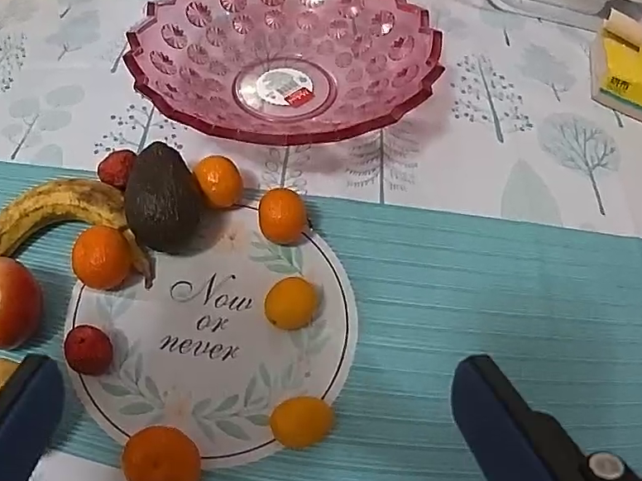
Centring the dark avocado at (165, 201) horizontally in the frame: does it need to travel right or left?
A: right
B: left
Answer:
A
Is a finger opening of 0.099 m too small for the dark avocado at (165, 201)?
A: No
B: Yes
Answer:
A
